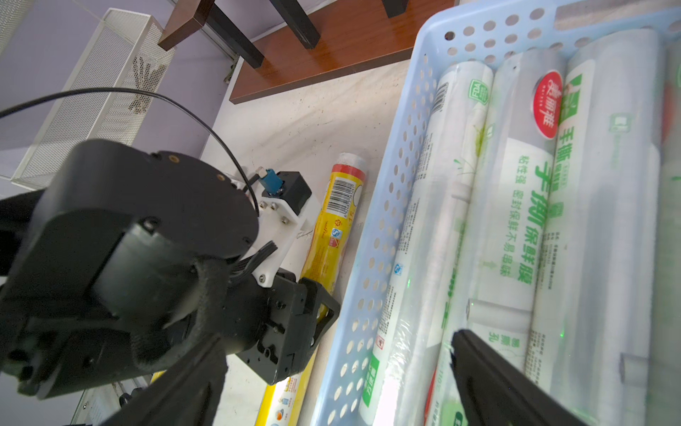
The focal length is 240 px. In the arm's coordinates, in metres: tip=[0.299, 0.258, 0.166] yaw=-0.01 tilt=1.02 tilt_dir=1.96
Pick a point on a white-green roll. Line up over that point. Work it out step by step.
White-green roll: at (415, 308)
Spot straight below the gripper: (414, 337)
Error right in the image ≈ 0.004 m
Error up in the image ≈ 0.019 m
Image right, in the arm's axes = (cos(yaw), sin(yaw)) = (cos(-0.01), sin(-0.01)) = (1.000, -0.010)
Image up, in the arm's axes = (-sin(yaw), cos(yaw)) = (0.010, 1.000)
Move = error right · image right + error up · image up = 0.004 · (1.000, -0.010) + 0.019 · (0.010, 1.000) = (0.004, 0.019) m
Goal = tip + move = (0.299, 0.258) + (0.004, 0.019) = (0.303, 0.277) m
Length of the move = √(0.004² + 0.019²) = 0.019 m
Already lined up (within 0.02 m)? 0.019 < 0.02, so yes
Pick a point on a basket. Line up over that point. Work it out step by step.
Basket: at (483, 30)
Spot straight below the gripper: (414, 337)
Error right in the image ≈ 0.096 m
Error up in the image ≈ 0.214 m
Image right, in the arm's axes = (cos(yaw), sin(yaw)) = (cos(-0.01), sin(-0.01)) = (1.000, -0.010)
Image up, in the arm's axes = (-sin(yaw), cos(yaw)) = (0.010, 1.000)
Move = error right · image right + error up · image up = 0.096 · (1.000, -0.010) + 0.214 · (0.010, 1.000) = (0.098, 0.213) m
Goal = tip + move = (0.299, 0.258) + (0.098, 0.213) = (0.397, 0.471) m
Length of the move = √(0.098² + 0.213²) = 0.234 m
Already lined up (within 0.02 m)? 0.234 ≥ 0.02, so no
